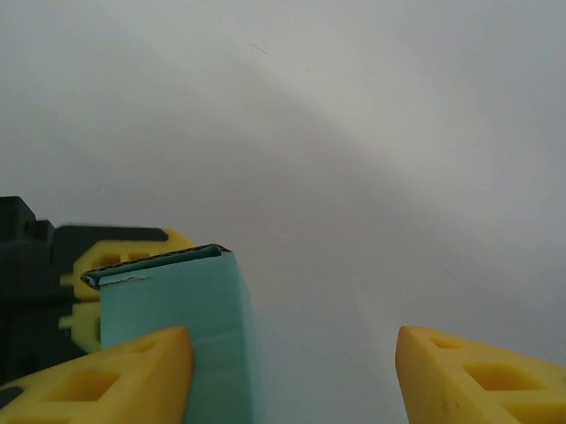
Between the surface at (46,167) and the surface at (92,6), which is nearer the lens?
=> The surface at (46,167)
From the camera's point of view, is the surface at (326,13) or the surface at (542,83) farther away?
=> The surface at (326,13)
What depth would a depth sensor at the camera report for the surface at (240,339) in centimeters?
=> Around 9.0 cm
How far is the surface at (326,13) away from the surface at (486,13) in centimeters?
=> Around 10.6 cm
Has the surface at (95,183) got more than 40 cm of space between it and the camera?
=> No
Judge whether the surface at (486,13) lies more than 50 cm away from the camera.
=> No
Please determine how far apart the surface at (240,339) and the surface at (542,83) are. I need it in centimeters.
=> Around 22.6 cm
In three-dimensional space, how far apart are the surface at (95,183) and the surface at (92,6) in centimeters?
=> Around 17.4 cm
